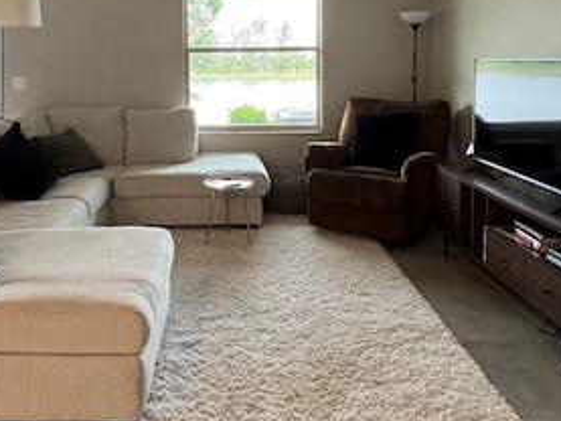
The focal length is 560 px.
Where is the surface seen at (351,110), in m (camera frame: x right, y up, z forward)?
(0.57, 0.87, 4.73)

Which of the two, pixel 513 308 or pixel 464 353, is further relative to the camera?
pixel 513 308

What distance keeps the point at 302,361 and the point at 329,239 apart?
164 centimetres

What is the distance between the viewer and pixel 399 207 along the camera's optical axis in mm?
4066

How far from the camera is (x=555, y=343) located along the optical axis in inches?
116

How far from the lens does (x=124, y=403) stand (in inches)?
82.0

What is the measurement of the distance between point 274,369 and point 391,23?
3.53m

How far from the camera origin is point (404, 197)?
160 inches

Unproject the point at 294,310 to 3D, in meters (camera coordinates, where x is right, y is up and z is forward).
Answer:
(0.05, -0.49, 3.09)

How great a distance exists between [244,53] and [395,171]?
174 cm

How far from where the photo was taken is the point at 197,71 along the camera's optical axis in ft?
16.4

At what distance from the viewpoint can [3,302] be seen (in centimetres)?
198

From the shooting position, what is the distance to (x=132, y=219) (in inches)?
170

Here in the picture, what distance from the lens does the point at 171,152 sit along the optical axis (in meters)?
4.70

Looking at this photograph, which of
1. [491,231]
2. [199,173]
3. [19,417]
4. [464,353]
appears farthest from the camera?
[199,173]

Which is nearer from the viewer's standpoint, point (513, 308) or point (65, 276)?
point (65, 276)

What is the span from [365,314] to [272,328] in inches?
20.3

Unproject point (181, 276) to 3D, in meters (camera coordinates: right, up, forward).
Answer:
(-0.62, -0.37, 3.46)

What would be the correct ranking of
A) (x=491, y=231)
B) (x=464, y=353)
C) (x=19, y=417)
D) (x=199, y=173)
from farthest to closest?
(x=199, y=173), (x=491, y=231), (x=464, y=353), (x=19, y=417)

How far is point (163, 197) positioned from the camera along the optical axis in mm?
4263

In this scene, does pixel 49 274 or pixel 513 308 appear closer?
pixel 49 274

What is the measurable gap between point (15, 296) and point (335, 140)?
3.64 meters

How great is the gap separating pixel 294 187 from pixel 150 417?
2820mm
